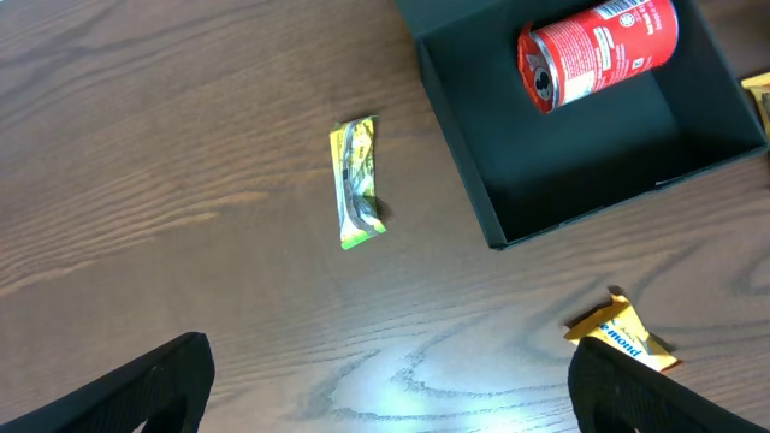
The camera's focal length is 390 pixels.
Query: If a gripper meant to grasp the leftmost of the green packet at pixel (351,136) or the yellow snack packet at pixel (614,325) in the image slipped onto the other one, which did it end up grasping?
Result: the yellow snack packet
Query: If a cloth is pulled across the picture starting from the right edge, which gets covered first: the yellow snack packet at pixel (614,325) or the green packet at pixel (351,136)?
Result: the yellow snack packet
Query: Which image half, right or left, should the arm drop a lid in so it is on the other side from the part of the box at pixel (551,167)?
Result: left
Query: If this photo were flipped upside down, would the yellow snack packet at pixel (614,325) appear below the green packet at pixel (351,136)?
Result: no
